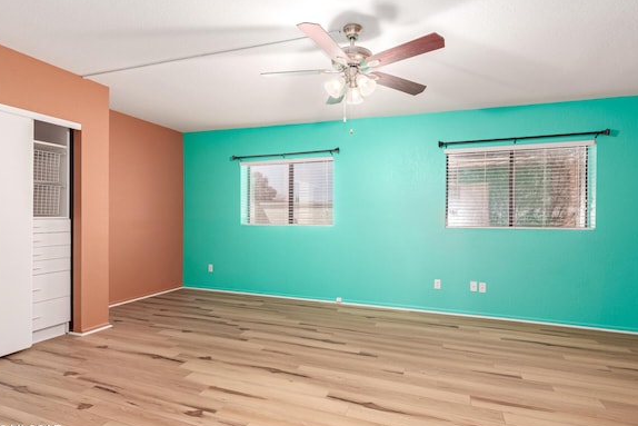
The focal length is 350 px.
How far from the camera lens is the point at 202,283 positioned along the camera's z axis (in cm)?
544

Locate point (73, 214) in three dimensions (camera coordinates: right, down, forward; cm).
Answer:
(-234, 1, 334)

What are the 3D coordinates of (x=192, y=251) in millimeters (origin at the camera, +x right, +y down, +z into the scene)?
(-1990, 616, 5499)

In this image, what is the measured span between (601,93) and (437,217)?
2045 millimetres

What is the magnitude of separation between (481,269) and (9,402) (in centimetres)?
433

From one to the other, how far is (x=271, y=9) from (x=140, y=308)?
3780 millimetres

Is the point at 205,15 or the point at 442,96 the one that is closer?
the point at 205,15

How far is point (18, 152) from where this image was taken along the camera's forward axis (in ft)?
9.47

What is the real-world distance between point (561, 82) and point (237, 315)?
4.11 metres

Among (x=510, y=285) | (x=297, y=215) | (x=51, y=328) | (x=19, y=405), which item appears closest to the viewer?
(x=19, y=405)

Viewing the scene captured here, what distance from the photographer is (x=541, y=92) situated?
11.6ft

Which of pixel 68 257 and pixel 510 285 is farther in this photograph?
pixel 510 285

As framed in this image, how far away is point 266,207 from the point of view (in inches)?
203

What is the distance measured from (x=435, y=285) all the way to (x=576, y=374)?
176 cm

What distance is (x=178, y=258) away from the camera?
18.0 feet

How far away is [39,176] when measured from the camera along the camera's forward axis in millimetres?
3251

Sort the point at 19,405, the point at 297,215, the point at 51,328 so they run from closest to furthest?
the point at 19,405, the point at 51,328, the point at 297,215

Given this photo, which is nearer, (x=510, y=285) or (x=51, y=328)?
(x=51, y=328)

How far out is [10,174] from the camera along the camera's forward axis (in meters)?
2.83

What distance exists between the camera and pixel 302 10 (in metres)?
2.15

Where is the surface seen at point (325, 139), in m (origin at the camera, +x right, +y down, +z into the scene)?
(0.09, -1.01, 4.78)

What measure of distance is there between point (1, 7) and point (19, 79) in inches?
31.9

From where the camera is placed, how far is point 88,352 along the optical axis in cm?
293
